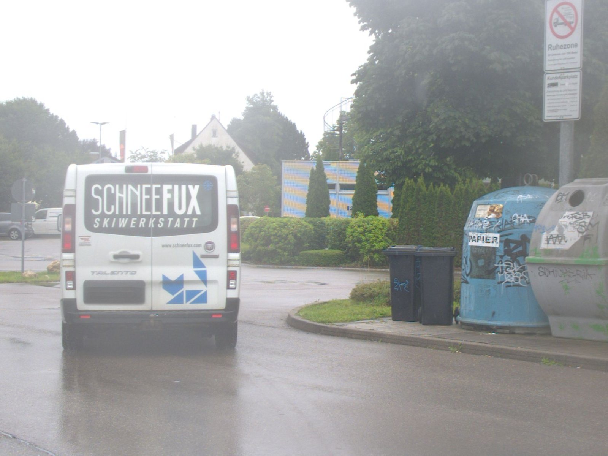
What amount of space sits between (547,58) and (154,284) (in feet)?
25.5

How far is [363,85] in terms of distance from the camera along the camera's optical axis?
19526 mm

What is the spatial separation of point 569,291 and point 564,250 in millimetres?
419

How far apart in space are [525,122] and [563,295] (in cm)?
491

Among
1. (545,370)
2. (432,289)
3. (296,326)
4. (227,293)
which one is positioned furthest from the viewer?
(296,326)

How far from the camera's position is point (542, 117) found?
17.9 m

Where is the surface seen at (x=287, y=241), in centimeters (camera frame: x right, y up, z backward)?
(-61, -47, -4635)

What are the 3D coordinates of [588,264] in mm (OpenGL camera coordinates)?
(2850, -362, -13136)

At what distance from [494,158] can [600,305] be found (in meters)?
5.92

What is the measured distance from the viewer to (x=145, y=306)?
12.8 meters

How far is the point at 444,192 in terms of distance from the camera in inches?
1726

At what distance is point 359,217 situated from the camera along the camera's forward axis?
52413 millimetres

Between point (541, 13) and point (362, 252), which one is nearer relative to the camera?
point (541, 13)

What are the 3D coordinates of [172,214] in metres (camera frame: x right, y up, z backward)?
(-1.30, 0.14, -12.88)

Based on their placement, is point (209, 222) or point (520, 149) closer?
point (209, 222)

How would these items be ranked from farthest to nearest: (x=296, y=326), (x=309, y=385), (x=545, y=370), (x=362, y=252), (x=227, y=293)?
(x=362, y=252) > (x=296, y=326) > (x=227, y=293) > (x=545, y=370) > (x=309, y=385)

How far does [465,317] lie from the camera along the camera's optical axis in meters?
15.4

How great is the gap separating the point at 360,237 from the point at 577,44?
96.7 ft

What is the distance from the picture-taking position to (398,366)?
12.4 metres

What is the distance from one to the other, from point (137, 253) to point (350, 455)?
5.32 metres

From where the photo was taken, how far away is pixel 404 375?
1172 centimetres

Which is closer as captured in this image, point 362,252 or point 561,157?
point 561,157

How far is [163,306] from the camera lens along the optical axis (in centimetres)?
1287
